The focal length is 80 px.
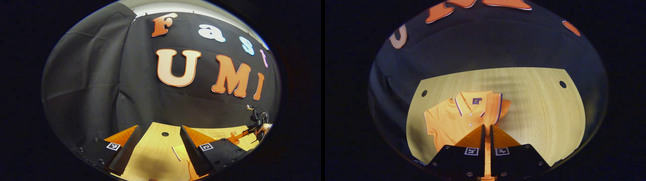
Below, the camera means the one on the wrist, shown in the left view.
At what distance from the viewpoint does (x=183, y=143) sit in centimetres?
43.2

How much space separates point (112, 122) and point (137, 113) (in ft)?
0.843

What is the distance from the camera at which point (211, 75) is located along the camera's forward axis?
1.570 feet

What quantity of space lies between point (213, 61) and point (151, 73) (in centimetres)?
51.0

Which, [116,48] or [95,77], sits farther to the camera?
[116,48]

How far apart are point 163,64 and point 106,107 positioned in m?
0.590

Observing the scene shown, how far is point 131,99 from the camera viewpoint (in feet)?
2.159

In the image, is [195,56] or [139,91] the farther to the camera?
[139,91]

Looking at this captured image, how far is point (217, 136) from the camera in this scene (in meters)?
0.459

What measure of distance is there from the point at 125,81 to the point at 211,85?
0.668 meters

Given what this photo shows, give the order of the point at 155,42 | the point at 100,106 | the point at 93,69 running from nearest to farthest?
1. the point at 93,69
2. the point at 100,106
3. the point at 155,42

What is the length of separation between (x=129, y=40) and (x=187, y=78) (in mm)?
634

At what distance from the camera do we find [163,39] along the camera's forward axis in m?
0.540

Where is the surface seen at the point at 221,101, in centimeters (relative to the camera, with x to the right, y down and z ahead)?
(45.8, 7.4, 48.2)

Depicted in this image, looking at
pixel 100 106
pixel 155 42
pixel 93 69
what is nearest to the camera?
pixel 93 69

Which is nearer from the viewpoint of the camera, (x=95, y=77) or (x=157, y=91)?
(x=95, y=77)

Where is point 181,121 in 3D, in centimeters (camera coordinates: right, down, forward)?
(18.5, 28.7, 65.1)

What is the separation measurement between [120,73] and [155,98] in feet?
1.318

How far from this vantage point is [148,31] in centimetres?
55.9

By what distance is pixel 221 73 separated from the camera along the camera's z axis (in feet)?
1.439

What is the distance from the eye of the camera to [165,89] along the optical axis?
640 millimetres

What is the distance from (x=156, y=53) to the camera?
0.599 m

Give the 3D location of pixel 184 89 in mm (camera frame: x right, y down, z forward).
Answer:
(174, -32, 576)
